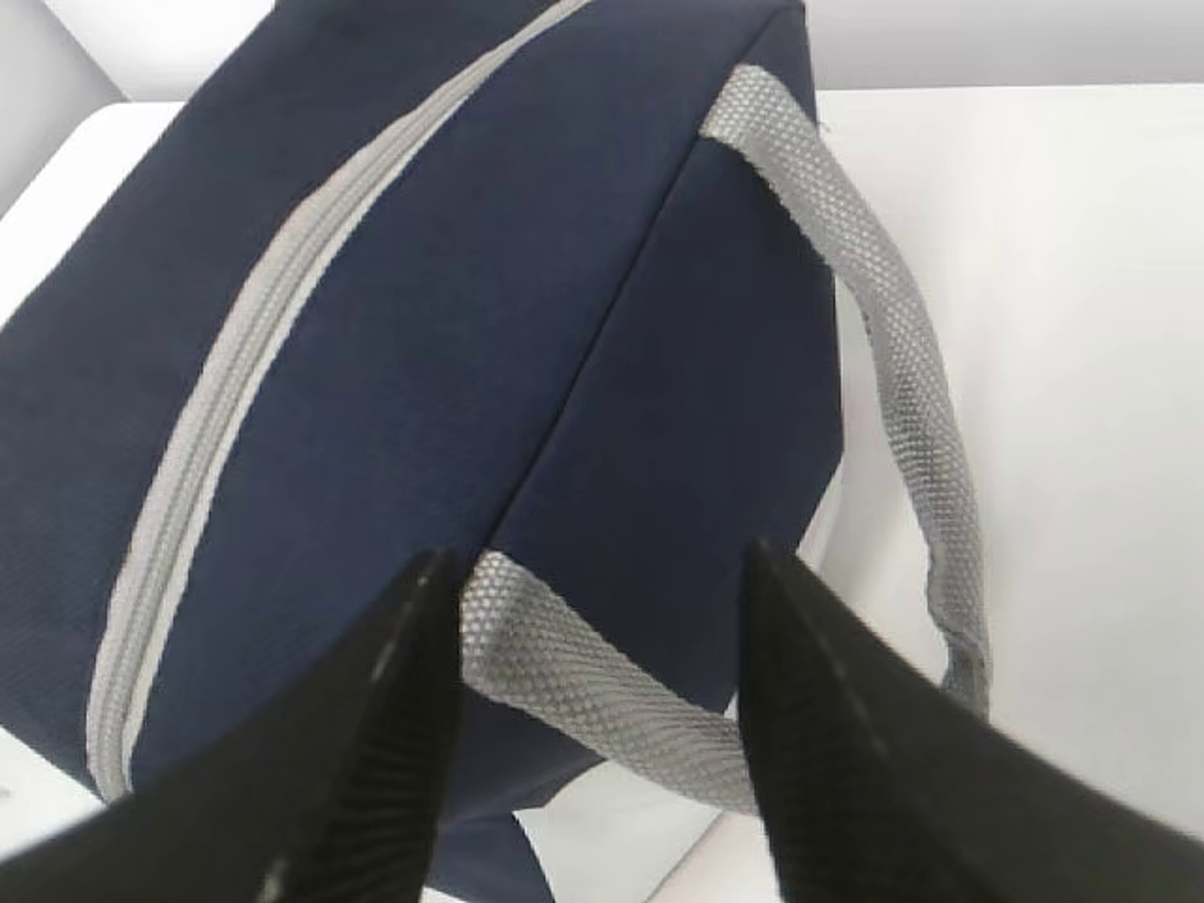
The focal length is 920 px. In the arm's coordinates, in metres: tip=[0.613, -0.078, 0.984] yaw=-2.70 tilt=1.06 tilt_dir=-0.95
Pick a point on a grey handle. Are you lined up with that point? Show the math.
Grey handle: pixel (903, 375)
Spot straight below the gripper: (696, 736)
Error right in the image ≈ 0.052 m
Error up in the image ≈ 0.079 m
Image right, in the arm's axes = (cos(yaw), sin(yaw)) = (cos(-2.70), sin(-2.70)) = (-0.904, -0.427)
Image up, in the arm's axes = (-sin(yaw), cos(yaw)) = (0.427, -0.904)
Move = error right · image right + error up · image up = 0.052 · (-0.904, -0.427) + 0.079 · (0.427, -0.904) = (-0.013, -0.094) m
Goal = tip + move = (0.613, -0.078) + (-0.013, -0.094) = (0.600, -0.172) m
Distance to move = √((-0.013)² + (-0.094)²) = 0.095 m
Lined up (within 0.02 m)? 0.095 ≥ 0.02, so no
